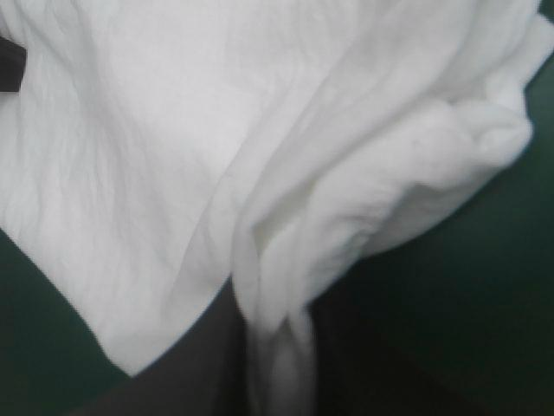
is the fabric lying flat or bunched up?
It's bunched up and creased, mostly toward the right and bottom.

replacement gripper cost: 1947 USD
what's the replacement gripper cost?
1947 USD

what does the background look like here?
dark green, plain

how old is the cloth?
can't tell from the photo

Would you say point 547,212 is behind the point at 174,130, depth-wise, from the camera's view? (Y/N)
N.

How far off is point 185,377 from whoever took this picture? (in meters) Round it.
About 0.07 m.

